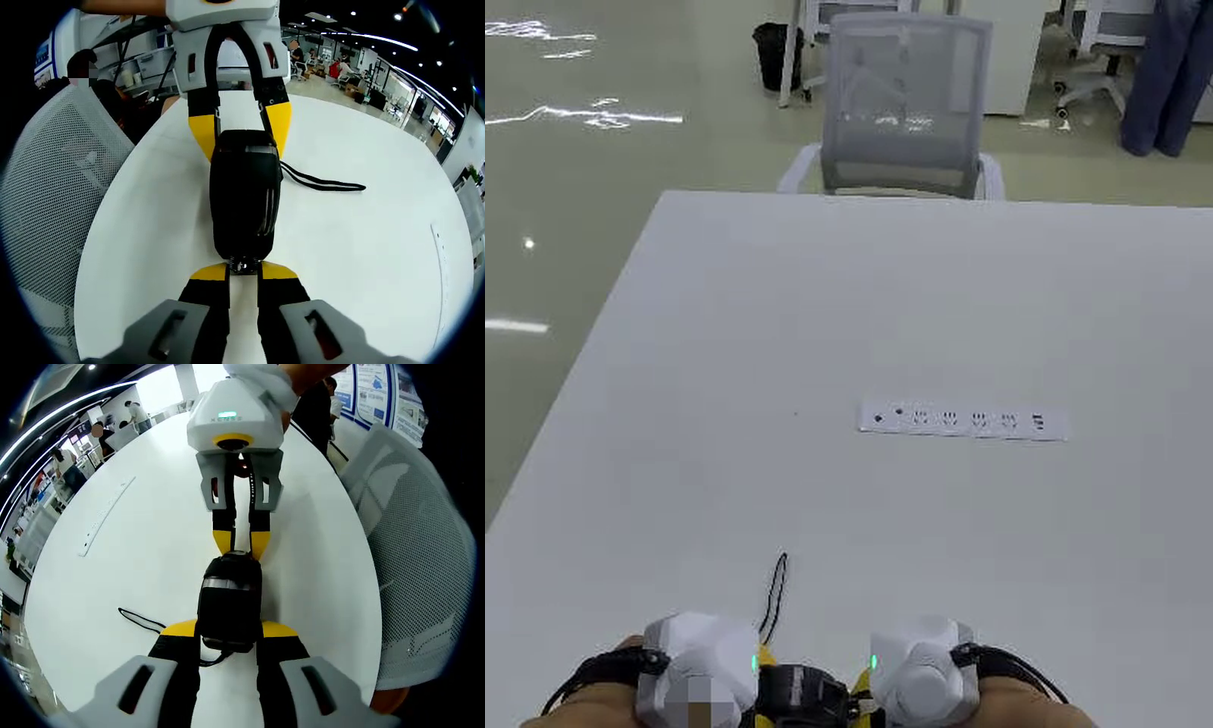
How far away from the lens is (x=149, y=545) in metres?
0.24

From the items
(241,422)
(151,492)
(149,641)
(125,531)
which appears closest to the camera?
(241,422)

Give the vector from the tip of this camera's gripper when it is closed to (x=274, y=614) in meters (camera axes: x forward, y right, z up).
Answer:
(0.051, 0.041, -0.017)

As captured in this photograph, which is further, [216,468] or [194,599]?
[194,599]

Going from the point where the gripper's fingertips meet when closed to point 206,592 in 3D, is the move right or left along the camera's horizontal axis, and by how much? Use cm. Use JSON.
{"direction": "left", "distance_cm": 2.2}

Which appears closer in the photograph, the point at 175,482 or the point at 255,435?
the point at 255,435

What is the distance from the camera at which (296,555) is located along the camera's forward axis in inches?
7.97

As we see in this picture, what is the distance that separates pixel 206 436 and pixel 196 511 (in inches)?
7.41

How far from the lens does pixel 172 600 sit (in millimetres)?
187

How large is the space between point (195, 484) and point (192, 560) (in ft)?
0.59

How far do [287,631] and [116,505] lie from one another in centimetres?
45.6

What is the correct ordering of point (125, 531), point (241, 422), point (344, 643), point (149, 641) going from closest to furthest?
1. point (241, 422)
2. point (344, 643)
3. point (149, 641)
4. point (125, 531)

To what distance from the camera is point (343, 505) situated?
0.796ft

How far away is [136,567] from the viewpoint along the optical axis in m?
0.22

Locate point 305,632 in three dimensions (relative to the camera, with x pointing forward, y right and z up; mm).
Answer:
(150, 79, -95)

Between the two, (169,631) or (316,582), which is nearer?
(169,631)

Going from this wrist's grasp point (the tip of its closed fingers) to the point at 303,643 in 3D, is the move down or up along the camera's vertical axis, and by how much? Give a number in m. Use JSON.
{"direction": "down", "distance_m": 0.048}

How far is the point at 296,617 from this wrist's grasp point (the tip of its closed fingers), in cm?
8.3

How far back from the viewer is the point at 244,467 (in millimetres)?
170

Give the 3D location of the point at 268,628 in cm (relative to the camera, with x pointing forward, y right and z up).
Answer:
(9.7, 2.3, -5.4)

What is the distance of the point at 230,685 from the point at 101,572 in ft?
0.93

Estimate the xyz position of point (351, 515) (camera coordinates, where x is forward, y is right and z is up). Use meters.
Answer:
(0.229, 0.208, 0.058)

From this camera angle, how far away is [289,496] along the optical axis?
0.26m

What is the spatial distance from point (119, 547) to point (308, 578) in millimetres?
319

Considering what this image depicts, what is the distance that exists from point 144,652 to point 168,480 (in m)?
0.36

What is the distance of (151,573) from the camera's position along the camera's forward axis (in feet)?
0.69

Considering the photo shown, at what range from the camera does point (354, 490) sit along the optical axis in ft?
0.92
